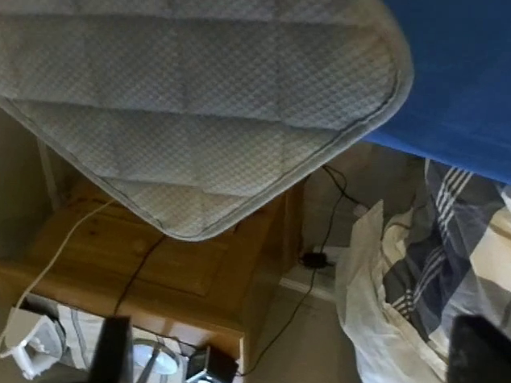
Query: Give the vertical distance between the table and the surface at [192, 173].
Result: ~12.2 centimetres.
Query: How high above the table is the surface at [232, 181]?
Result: ~12.3 centimetres.
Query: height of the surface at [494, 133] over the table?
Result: ~0.0 centimetres.
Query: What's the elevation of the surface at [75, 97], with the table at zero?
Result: ~11.5 centimetres.
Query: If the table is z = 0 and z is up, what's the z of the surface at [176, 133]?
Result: ~11.6 centimetres.
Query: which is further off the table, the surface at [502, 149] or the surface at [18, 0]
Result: The surface at [18, 0].
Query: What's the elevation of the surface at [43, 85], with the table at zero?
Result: ~11.6 centimetres.
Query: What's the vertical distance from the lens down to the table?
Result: ~39.8 centimetres.
